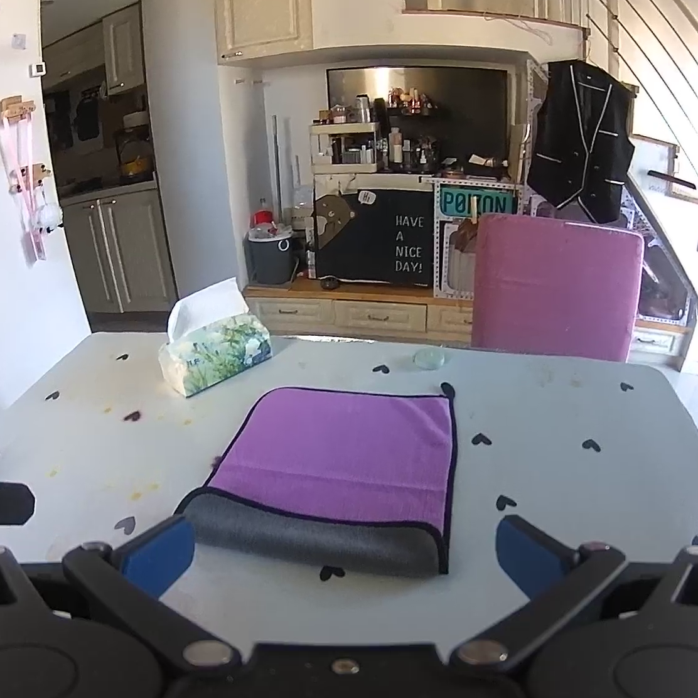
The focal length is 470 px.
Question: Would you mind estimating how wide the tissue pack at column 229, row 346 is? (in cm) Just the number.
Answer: 9.5

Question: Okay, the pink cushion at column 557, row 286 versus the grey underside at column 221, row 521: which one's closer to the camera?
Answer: grey underside

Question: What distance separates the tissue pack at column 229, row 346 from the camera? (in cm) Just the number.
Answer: 73.3

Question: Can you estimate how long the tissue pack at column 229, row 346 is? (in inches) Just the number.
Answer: 7.4

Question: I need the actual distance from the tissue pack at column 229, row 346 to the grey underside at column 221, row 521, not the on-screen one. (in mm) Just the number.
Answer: 341

